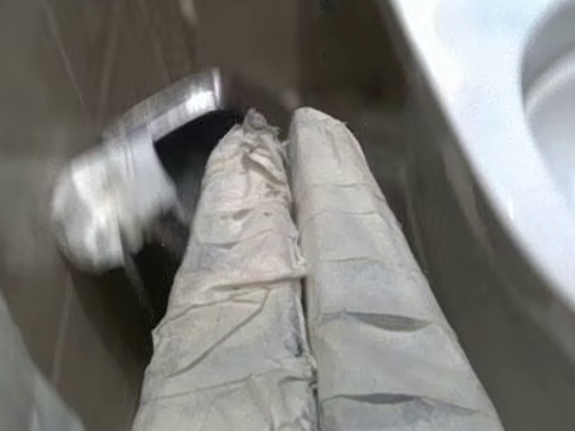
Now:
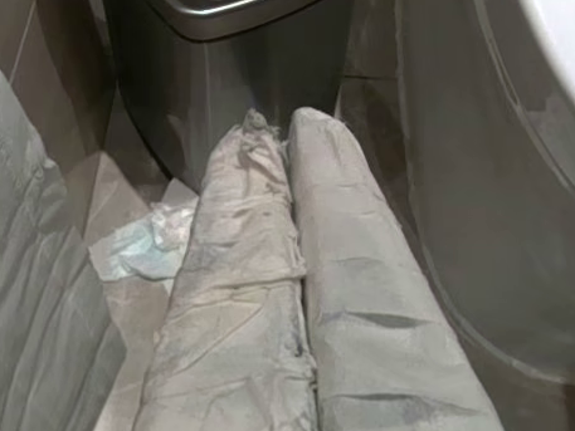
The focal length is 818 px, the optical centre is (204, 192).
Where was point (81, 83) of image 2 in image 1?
[124, 342]
